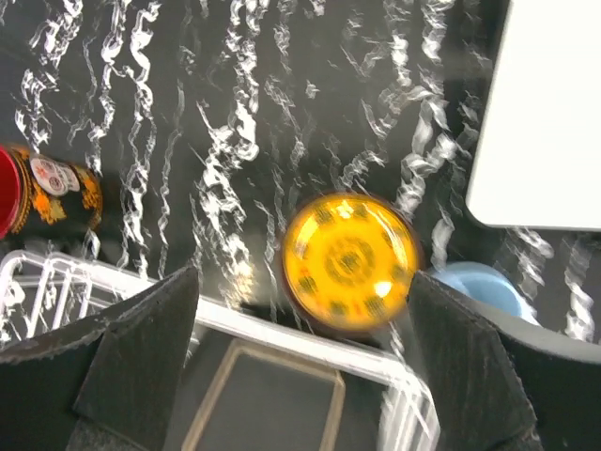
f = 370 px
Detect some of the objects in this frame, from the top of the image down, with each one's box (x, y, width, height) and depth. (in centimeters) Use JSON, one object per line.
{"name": "yellow patterned bowl", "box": [282, 194, 140, 140], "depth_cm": 39.8}
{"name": "light blue cup", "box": [430, 262, 109, 63], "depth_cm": 28.5}

